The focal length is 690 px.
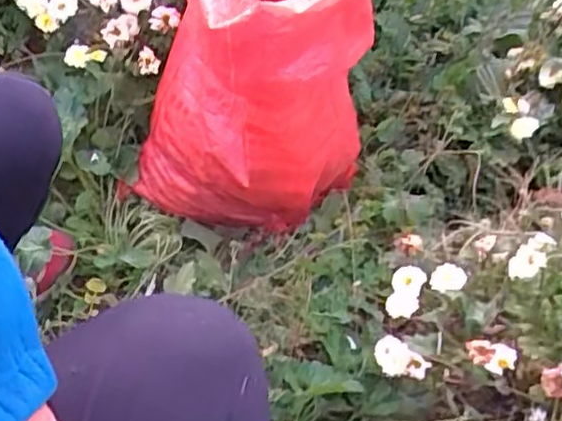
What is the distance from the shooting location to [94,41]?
0.96 metres

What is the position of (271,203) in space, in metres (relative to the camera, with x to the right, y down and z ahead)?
(-0.013, -0.009, 0.901)

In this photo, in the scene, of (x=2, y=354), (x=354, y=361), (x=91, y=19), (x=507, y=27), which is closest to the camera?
(x=2, y=354)

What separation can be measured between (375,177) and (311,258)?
0.18 metres

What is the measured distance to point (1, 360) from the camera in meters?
0.30

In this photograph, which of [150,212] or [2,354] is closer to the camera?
[2,354]

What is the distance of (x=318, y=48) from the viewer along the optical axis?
0.75m

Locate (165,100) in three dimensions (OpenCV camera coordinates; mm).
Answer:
(-166, -158, 979)

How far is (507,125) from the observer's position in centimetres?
95.9

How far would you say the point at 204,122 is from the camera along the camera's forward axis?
90.8 centimetres

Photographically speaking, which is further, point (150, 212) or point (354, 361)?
point (150, 212)

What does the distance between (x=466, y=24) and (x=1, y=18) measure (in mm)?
733

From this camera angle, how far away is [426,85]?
3.465 feet

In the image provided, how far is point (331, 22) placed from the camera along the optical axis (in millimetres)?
731

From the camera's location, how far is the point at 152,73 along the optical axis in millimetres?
996

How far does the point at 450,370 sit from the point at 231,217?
414mm

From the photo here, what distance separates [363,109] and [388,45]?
12.3 cm

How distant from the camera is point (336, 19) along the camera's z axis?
29.18 inches

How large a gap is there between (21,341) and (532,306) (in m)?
0.48

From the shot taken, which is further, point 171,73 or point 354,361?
point 171,73

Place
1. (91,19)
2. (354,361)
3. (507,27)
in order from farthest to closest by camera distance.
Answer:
(507,27)
(91,19)
(354,361)

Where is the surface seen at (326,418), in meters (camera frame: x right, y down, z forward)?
(0.051, 0.239, 0.820)

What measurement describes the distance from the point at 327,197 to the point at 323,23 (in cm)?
33.7
